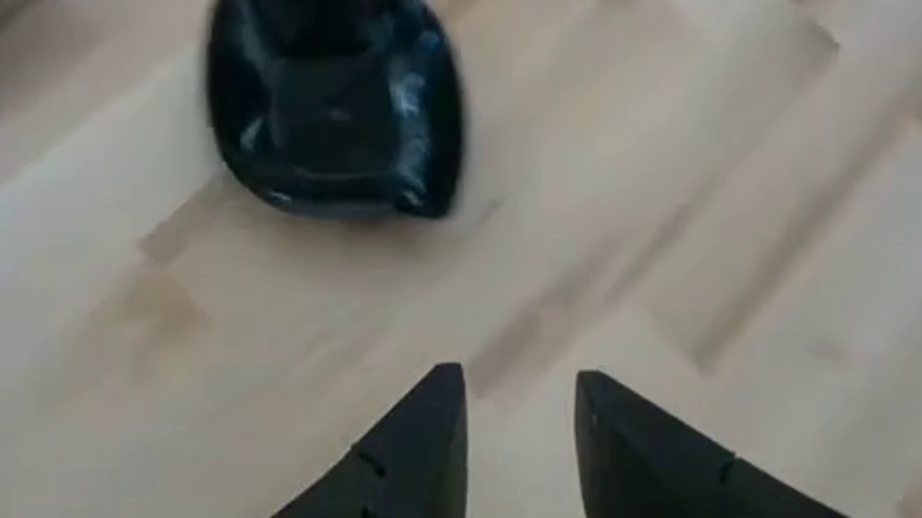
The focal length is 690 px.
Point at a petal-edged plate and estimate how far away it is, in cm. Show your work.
Position in the image: (338, 119)
Edges: (206, 88), (461, 94)
Span in pixels = √((461 − 206)² + (94 − 88)²) = 255 px
True span ≈ 8.3 cm
Distance = focal length × true span ÷ span in pixels = 690 × 8.3 ÷ 255 = 22.5 cm
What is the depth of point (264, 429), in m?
0.225
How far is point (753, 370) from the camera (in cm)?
25.9
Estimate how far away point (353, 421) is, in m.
0.230
